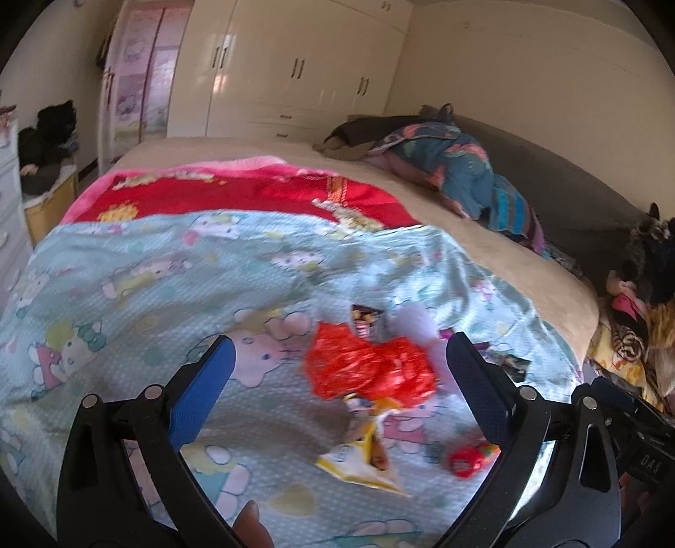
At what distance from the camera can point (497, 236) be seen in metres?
0.998

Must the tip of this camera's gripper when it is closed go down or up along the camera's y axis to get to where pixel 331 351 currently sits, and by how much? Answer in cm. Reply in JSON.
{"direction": "down", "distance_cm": 2.9}

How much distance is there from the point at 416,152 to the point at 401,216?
78.0 cm

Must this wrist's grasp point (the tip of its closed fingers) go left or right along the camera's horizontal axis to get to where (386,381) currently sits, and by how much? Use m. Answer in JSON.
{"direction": "right", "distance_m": 0.043}

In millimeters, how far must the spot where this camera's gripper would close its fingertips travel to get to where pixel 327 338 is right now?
65

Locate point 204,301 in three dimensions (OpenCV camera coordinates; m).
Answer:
(-0.153, 0.038, 0.271)

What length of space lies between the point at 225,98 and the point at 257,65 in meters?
0.453

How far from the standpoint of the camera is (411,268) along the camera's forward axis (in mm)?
461

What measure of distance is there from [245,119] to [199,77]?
0.680 metres

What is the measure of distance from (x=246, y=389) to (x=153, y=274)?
0.194 meters

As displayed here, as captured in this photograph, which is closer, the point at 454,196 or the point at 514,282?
the point at 514,282

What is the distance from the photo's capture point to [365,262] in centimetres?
42.5

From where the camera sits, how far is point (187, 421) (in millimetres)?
63

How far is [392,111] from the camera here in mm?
2642

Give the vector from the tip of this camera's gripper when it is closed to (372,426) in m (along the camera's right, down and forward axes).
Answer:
(0.029, 0.094, 0.052)

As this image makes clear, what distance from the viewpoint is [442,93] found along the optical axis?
2039 millimetres

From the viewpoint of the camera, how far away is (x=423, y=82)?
219.6 cm

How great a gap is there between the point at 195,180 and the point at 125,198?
20.4cm

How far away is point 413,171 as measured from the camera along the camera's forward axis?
4.351 ft

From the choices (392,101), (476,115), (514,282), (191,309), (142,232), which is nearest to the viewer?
(191,309)

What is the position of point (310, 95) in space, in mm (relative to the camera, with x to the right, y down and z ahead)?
(-281, -1807, 2279)

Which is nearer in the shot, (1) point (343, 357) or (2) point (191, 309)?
(1) point (343, 357)

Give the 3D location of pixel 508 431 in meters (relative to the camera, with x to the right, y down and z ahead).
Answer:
(0.052, 0.050, 0.055)

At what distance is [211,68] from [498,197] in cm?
250.5

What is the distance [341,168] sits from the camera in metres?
1.237

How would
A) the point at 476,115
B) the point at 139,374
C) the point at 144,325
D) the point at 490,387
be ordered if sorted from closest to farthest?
the point at 490,387 → the point at 139,374 → the point at 144,325 → the point at 476,115

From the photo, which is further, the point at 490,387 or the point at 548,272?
the point at 548,272
